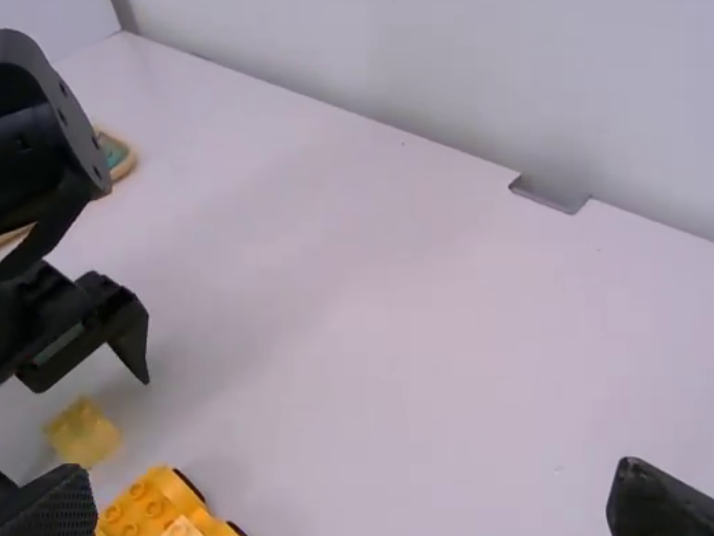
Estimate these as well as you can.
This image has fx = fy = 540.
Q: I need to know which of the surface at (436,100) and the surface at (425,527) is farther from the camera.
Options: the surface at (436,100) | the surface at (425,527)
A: the surface at (436,100)
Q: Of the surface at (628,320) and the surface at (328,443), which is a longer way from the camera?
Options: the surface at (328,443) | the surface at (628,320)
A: the surface at (628,320)
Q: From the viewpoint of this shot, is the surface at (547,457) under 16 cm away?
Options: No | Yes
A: No
